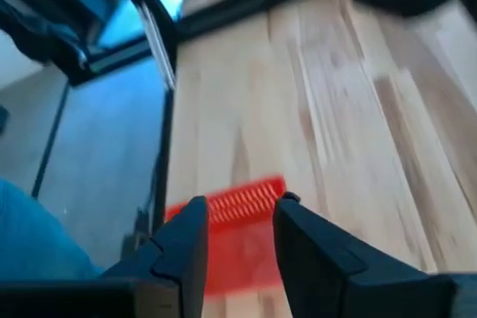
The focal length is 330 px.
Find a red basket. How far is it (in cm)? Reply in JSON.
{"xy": [242, 266], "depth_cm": 39.8}
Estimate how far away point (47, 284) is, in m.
0.04
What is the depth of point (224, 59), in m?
0.59
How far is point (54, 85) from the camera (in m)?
2.61
